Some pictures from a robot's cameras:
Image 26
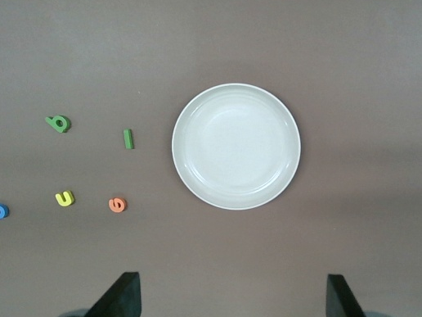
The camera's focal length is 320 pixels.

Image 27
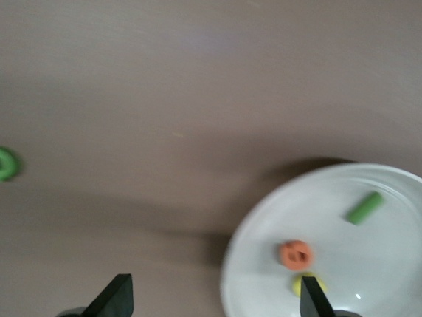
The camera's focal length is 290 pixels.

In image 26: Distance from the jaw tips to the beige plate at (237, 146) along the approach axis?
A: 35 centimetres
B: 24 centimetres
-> A
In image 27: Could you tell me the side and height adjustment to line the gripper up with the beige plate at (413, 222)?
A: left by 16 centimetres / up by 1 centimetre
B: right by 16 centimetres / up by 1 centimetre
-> B
